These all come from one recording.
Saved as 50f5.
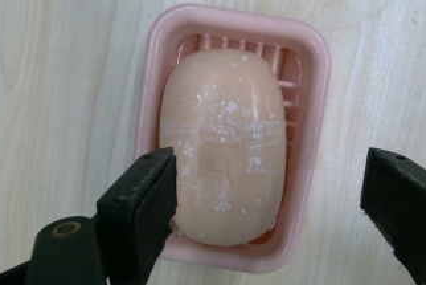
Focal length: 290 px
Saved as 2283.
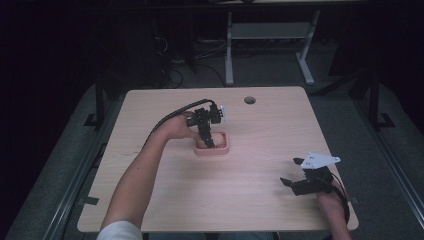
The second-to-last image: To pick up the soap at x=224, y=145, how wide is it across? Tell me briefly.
Somewhere near 5.5 centimetres.
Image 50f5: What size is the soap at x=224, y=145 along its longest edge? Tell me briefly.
close to 8.6 centimetres
